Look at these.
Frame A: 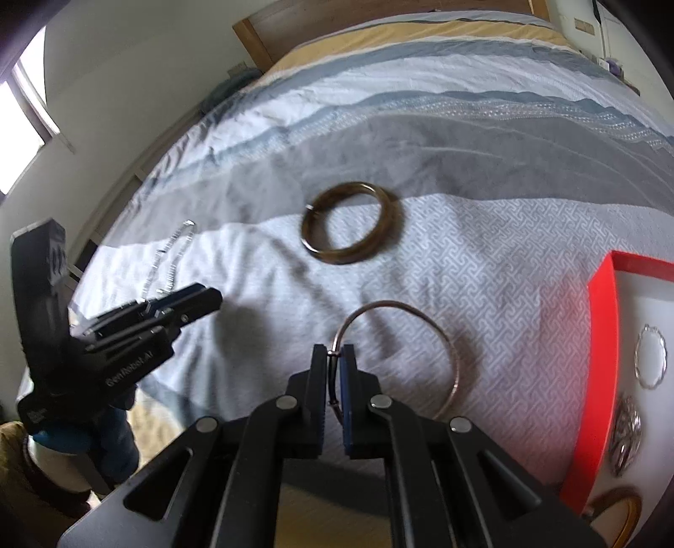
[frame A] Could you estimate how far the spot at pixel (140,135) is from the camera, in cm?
101.9 cm
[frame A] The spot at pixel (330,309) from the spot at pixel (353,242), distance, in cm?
5.4 cm
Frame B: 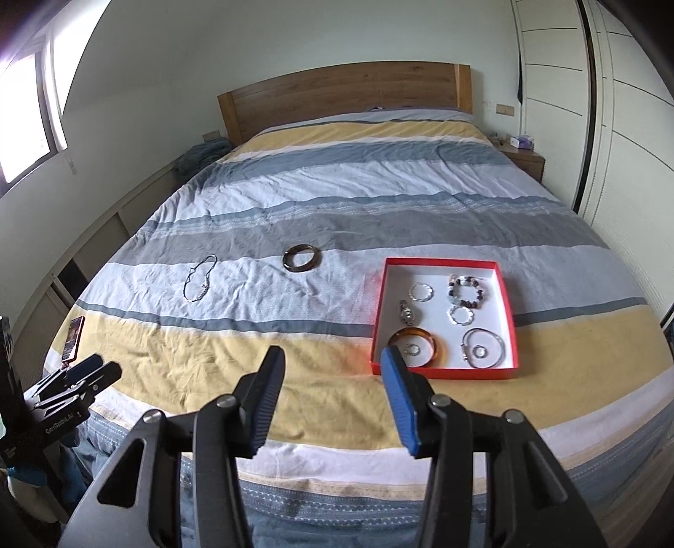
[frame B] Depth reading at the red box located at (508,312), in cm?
32.6 cm
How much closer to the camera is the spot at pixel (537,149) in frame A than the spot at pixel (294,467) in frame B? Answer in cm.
9.2 cm
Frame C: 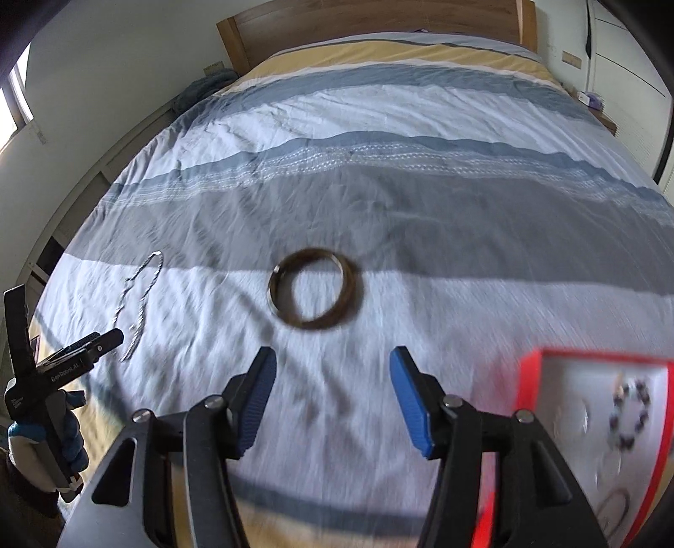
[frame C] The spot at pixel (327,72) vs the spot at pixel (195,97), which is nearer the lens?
The spot at pixel (327,72)
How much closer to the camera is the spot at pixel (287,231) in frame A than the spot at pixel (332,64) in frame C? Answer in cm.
54.8 cm
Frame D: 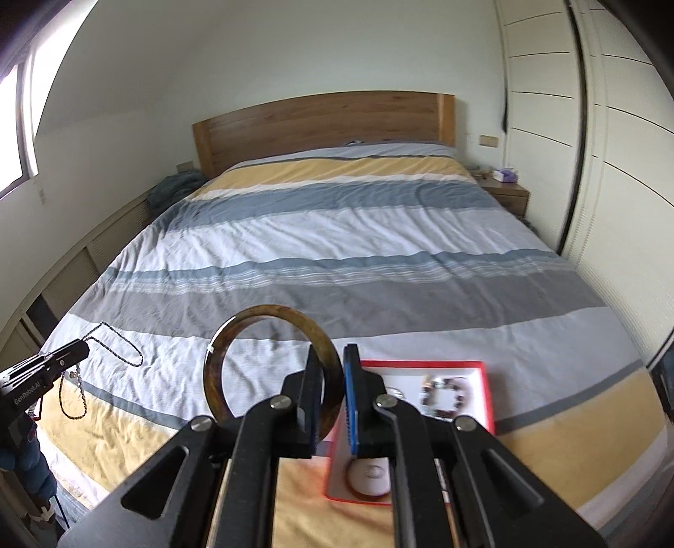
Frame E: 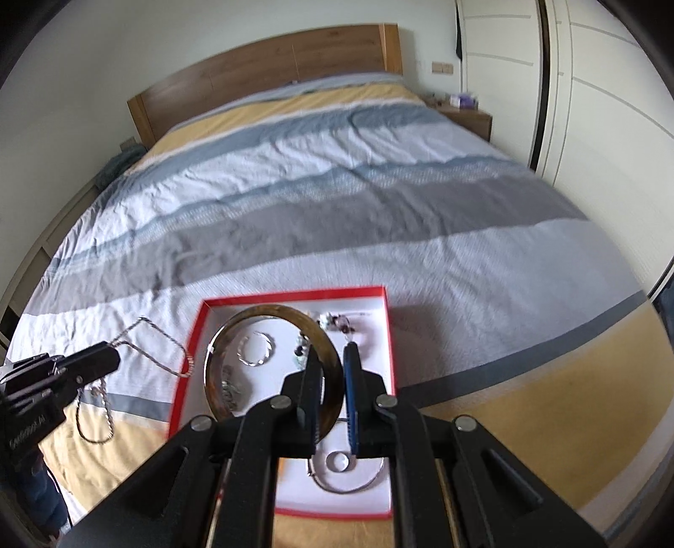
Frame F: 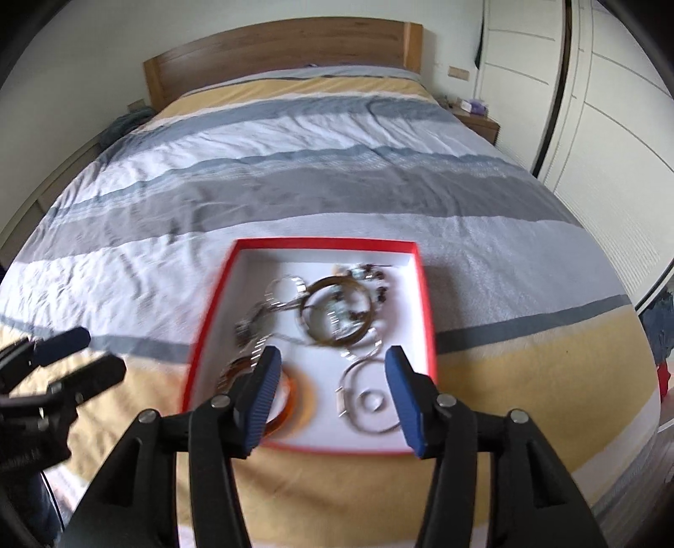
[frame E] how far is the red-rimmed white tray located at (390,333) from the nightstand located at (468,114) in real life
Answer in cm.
162.9 cm
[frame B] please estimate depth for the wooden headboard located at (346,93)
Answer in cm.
144.1 cm
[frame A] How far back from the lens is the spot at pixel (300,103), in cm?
44.9 cm
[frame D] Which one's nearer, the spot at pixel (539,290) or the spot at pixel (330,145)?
The spot at pixel (539,290)
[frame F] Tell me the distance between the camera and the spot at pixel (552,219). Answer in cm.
36.2 cm
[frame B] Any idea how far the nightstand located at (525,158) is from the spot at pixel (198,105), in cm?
252.0 cm
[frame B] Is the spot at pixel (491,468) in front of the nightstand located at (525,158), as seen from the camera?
Yes
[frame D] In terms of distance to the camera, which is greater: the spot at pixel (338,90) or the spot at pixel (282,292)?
The spot at pixel (338,90)
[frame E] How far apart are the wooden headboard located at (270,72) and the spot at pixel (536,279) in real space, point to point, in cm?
170.6 cm
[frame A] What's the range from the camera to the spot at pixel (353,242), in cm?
18.7 cm
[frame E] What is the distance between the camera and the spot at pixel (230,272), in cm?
34.5 cm
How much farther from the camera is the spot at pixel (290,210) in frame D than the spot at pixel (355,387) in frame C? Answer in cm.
78.4 cm
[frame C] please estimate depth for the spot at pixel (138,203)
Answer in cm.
44.1 cm
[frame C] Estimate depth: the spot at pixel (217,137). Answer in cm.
53.2 cm
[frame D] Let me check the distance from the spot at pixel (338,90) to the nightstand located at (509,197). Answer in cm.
135.2 cm
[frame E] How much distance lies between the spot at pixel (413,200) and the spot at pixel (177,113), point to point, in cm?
176.8 cm
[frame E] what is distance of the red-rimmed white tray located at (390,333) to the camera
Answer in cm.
21.2 cm
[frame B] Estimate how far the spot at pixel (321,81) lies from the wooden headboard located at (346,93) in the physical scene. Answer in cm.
19.7 cm
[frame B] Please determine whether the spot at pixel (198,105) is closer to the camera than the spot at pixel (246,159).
No
